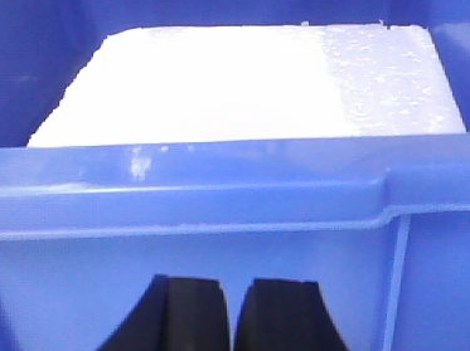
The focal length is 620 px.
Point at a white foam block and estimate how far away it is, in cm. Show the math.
Location: (245, 79)
Endpoints: (66, 88), (445, 75)
Span in the image = √((445 − 66)² + (88 − 75)²) = 379 px
Physical span ≈ 25.4 cm
Distance = focal length × physical span / span in the image = 620 × 25.4 / 379 = 41.6 cm
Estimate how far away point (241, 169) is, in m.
0.160
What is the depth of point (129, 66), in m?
0.444
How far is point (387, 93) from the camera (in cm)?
38.5
